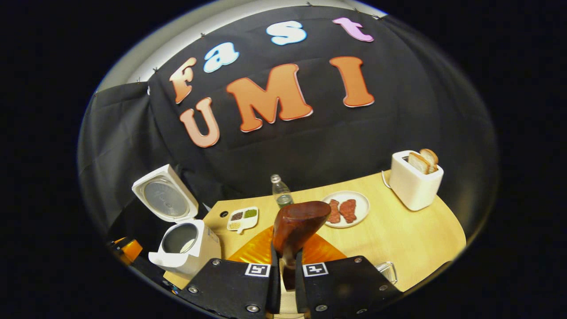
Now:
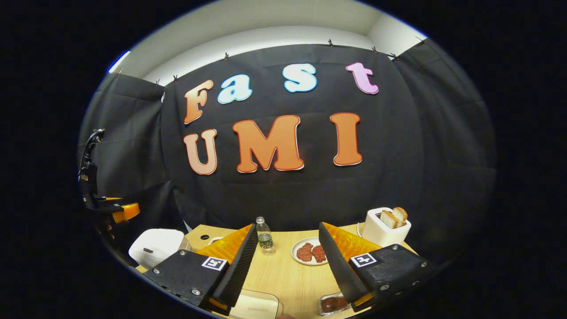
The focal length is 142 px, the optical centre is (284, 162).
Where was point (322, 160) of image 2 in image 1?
[331, 103]
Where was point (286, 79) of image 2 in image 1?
[272, 36]
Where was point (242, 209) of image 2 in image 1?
[257, 172]
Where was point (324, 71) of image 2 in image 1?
[311, 25]
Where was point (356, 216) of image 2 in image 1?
[380, 162]
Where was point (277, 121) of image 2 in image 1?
[274, 72]
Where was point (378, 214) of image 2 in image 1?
[405, 158]
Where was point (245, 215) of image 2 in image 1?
[261, 178]
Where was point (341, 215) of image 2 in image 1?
[363, 165]
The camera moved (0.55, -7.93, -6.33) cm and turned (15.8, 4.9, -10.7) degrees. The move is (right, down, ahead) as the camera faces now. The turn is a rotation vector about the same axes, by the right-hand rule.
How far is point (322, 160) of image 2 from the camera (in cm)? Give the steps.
In image 1: (331, 103)
Lens distortion: too large to triangulate
Depth by eye ≈ 71.7 cm
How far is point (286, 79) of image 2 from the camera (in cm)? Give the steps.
In image 1: (272, 36)
Lens distortion: too large to triangulate
Depth by eye ≈ 67.6 cm
